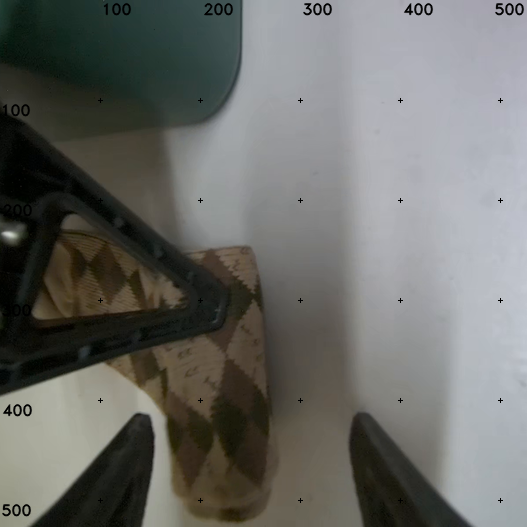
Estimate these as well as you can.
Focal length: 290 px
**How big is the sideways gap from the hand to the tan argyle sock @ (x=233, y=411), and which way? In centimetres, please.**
0.6 cm left

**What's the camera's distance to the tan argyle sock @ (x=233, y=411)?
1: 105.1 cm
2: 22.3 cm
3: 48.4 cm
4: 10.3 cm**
4

